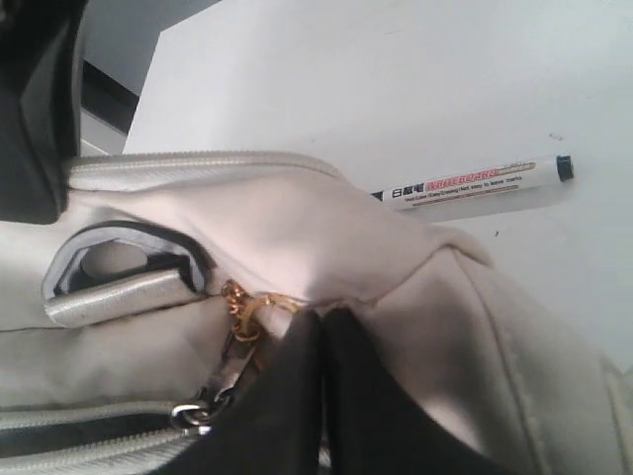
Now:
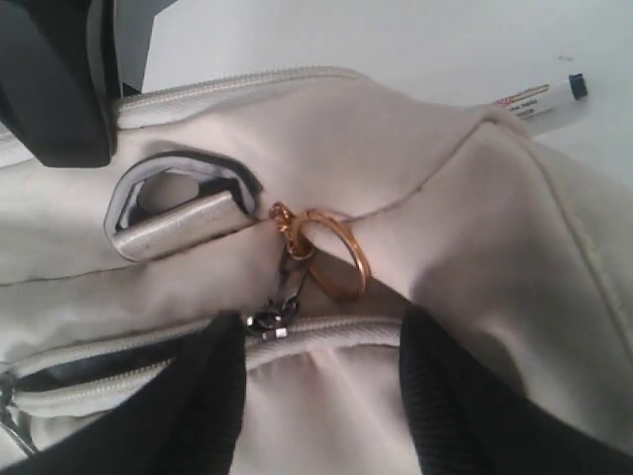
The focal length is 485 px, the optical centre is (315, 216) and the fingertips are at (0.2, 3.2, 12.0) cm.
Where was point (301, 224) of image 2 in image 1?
[255, 306]
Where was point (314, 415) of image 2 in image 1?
out of view
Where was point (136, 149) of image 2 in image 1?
[87, 212]
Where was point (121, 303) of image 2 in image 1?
[46, 371]
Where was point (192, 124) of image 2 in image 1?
[146, 197]
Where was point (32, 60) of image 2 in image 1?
out of view
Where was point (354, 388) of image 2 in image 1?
out of view
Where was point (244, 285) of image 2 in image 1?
[182, 363]
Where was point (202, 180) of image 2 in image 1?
[151, 253]
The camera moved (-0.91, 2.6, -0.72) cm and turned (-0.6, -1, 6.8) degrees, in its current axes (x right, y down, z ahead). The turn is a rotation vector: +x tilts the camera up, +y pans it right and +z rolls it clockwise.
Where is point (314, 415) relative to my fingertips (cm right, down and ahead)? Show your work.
Match in image 1: out of view, so can't triangulate
Depth by eye ≈ 13.1 cm
Right of the camera = (x − centre x) × depth ÷ focal length = (314 − 315) × 13.1 ÷ 485 = 0.0 cm
Down from the camera = (y − centre y) × depth ÷ focal length = (415 − 216) × 13.1 ÷ 485 = 5.4 cm
From the fingertips = (right, down, depth) − fingertips = (0.0, 5.4, 13.1) − (0.2, 3.2, 12.0) = (-0.2, 2.2, 1.1) cm
Would closing now pinch that exact spot? no
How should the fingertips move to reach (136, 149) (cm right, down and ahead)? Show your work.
Match in image 1: (87, 212)
Lens distortion: small
With the camera's turn undone = (87, 212) rotated by (0.6, 1, -6.8) degrees = (98, 233)
Shift in y = 233 − 149 = 84 px
Pixels from centre = 233 − 216 = 17 px
Depth = (focal length × move down − pixels from centre × move ahead) ÷ shift = (485 × 2.6 − 17 × (-0.72)) ÷ 84 = (1261 − (-12.24)) ÷ 84 = 1273.24 ÷ 84 = 15.2 cm
Right of the camera = (x − centre x) × depth ÷ focal length = (136 − 315) × 15.2 ÷ 485 = -5.6 cm
Down from the camera = (y − centre y) × depth ÷ focal length = (149 − 216) × 15.2 ÷ 485 = -2.1 cm
From the fingertips = (right, down, depth) − fingertips = (-5.6, -2.1, 15.2) − (0.2, 3.2, 12.0) = (-5.8, -5.3, 3.2) cm
Would closing now pinch that exact spot? no
